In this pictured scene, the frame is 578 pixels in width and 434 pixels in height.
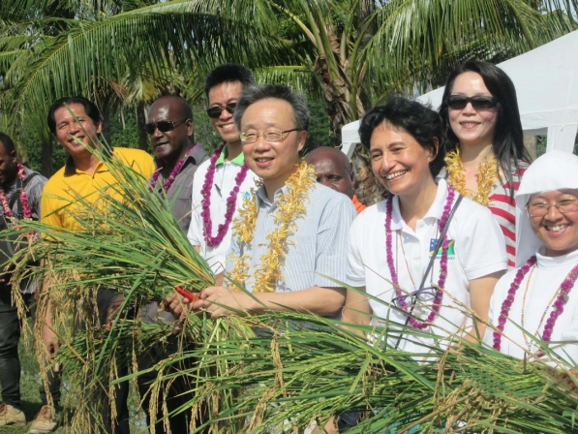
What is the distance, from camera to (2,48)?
18.4 meters

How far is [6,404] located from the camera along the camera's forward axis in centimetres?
548

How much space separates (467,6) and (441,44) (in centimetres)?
54

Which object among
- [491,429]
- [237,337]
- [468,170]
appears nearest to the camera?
[491,429]

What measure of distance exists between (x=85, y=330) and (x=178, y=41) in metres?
8.64

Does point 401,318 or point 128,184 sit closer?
point 401,318

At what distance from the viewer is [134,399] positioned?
3.58 m

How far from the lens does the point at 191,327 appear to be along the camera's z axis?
106 inches

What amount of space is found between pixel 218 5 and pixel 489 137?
28.1 feet

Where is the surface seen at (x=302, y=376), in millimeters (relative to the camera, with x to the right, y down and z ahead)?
(35, 406, 1961)

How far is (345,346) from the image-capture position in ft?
6.56

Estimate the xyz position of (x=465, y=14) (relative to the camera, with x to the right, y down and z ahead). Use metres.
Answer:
(2.15, -2.47, 9.37)

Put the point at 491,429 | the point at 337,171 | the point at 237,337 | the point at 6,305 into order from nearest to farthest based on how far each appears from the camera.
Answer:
the point at 491,429
the point at 237,337
the point at 337,171
the point at 6,305

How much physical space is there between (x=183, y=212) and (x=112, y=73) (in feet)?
25.6

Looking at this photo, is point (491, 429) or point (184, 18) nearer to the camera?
point (491, 429)

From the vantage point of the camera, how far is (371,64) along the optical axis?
10316 millimetres

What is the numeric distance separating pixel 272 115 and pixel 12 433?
3476 mm

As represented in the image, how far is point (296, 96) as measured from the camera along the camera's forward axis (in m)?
3.04

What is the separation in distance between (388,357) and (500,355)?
272mm

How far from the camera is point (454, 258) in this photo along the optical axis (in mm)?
2519

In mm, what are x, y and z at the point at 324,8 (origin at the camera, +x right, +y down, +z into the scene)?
(494, -2878, 10608)

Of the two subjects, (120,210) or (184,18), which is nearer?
(120,210)

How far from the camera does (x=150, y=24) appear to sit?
10.8 m
